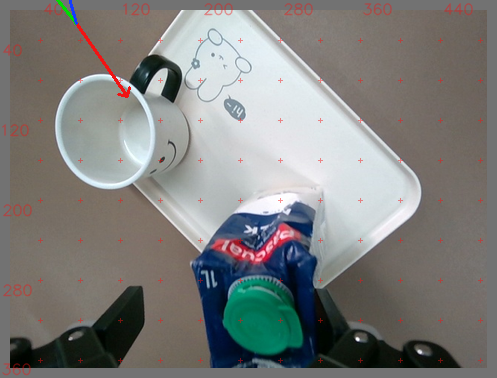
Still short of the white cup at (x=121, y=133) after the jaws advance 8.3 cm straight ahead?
yep
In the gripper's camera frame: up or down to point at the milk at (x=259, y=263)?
up
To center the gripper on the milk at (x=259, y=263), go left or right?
right
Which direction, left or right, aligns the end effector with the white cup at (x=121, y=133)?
left
